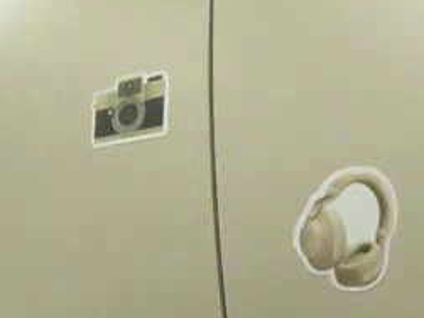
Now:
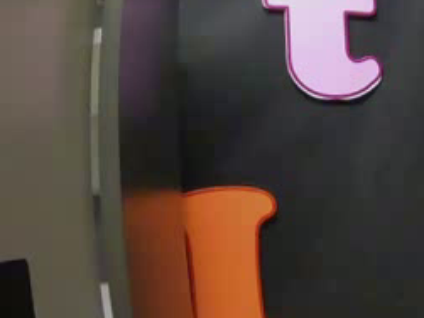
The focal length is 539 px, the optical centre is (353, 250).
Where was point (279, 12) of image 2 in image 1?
out of view
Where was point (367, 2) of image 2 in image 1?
out of view
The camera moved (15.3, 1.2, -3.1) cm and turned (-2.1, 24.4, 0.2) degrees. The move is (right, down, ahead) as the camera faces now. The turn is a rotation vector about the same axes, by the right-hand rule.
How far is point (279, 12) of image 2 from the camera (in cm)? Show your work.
Same point in image 1: out of view, so can't triangulate
Estimated depth: about 77.7 cm
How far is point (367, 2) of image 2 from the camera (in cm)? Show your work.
Same point in image 1: out of view, so can't triangulate
Estimated depth: about 80.6 cm
